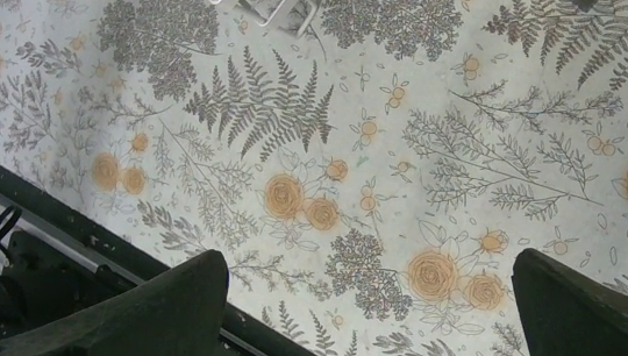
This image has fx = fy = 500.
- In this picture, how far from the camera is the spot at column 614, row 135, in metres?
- 0.324 m, roughly.
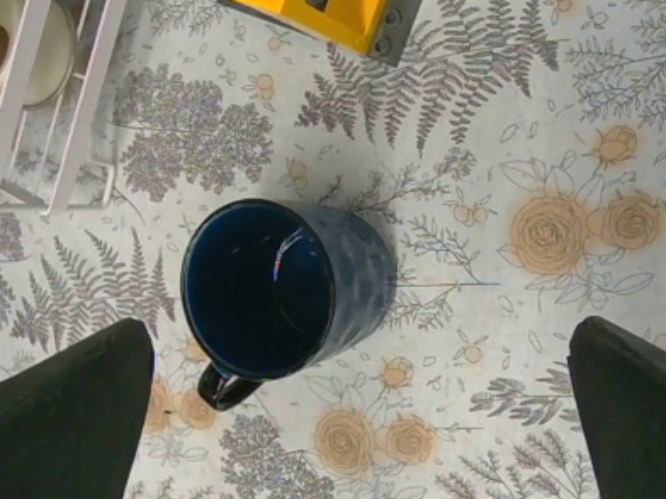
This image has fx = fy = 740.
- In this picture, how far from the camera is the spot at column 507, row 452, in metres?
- 0.395 m, roughly.
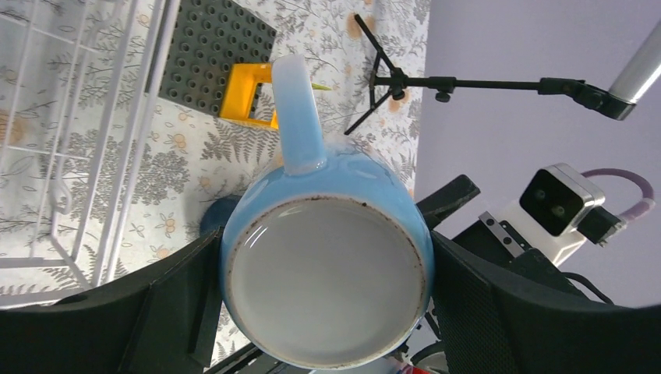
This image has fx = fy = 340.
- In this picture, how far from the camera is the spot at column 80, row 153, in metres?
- 0.302 m, roughly.
